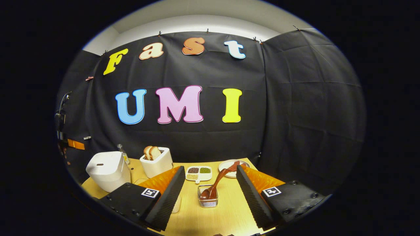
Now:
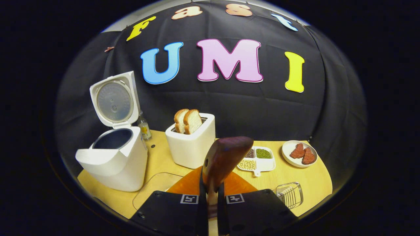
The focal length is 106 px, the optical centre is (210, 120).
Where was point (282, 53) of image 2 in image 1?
[220, 92]
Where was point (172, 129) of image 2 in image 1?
[143, 158]
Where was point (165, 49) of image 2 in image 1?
[134, 95]
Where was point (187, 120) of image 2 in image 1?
[151, 152]
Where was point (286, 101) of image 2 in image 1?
[225, 131]
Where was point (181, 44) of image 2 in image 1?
[145, 91]
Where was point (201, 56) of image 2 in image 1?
[159, 103]
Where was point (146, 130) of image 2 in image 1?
[125, 158]
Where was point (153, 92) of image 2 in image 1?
[127, 130]
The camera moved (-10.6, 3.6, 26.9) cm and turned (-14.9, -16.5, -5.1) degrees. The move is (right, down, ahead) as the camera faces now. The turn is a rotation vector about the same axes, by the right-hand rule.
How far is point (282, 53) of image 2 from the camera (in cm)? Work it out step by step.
Same point in image 1: (220, 92)
Lens distortion: too large to triangulate
Estimated depth ≈ 40.3 cm
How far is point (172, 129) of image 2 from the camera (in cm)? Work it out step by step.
Same point in image 1: (143, 158)
Lens distortion: too large to triangulate
Estimated depth ≈ 34.2 cm
